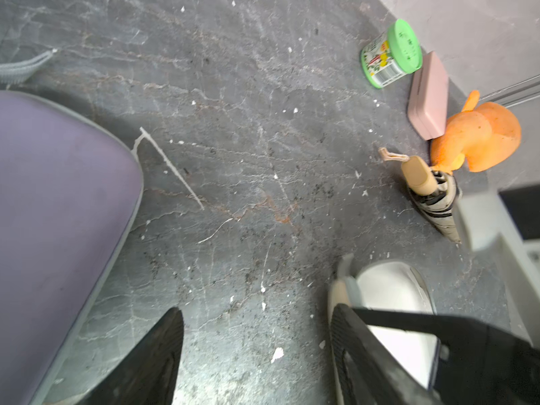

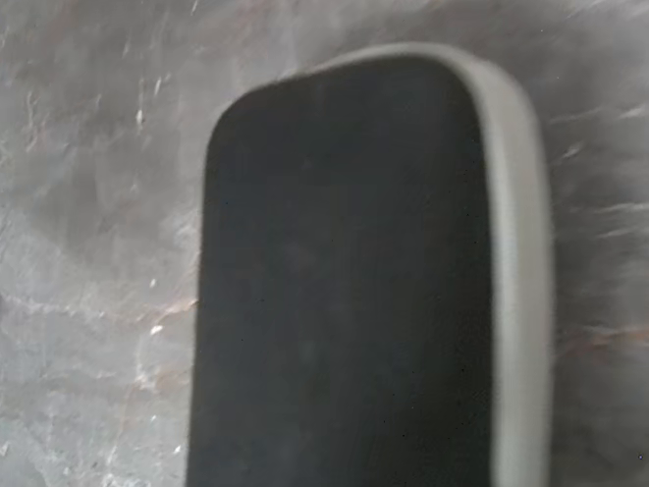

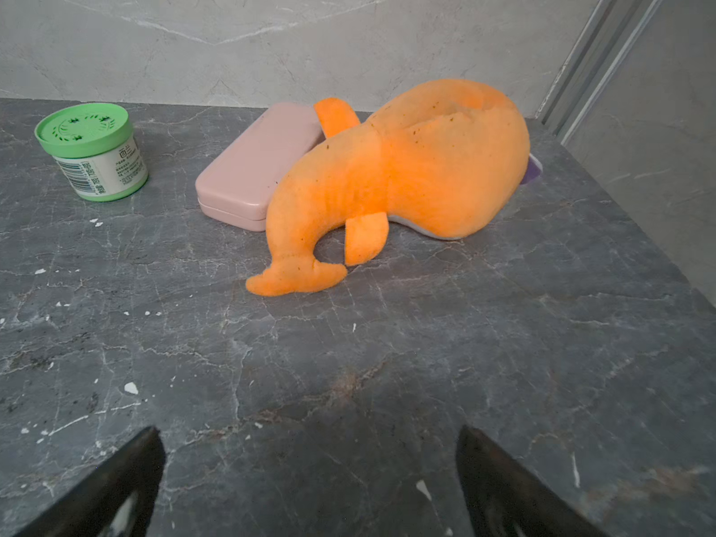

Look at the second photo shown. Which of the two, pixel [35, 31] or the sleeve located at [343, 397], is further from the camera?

pixel [35, 31]

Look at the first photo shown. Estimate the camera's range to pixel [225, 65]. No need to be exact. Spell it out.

twenty centimetres

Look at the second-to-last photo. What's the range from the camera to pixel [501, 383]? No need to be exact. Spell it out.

eleven centimetres

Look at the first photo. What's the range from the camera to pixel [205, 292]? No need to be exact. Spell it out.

sixteen centimetres

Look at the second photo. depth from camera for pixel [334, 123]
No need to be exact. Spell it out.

fourteen centimetres

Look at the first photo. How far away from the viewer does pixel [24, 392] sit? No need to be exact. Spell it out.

eight centimetres

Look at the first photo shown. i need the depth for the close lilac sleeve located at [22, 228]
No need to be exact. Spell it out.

nine centimetres

